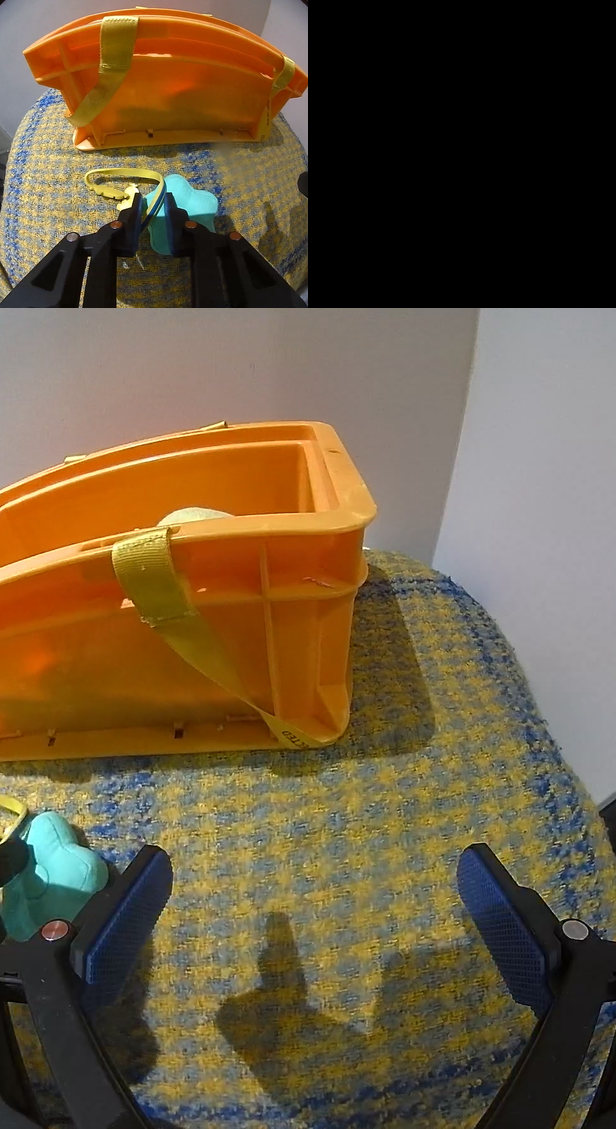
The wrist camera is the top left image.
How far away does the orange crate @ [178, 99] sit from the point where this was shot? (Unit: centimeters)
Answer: 13.4 cm
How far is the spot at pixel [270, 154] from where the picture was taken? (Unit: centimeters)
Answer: 17.6 cm
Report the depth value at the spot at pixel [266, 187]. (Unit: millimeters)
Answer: 152 mm
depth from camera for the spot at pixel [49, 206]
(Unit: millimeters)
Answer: 130 mm
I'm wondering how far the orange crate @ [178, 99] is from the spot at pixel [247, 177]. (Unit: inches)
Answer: 5.2 in
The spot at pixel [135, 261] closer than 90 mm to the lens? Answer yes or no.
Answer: no
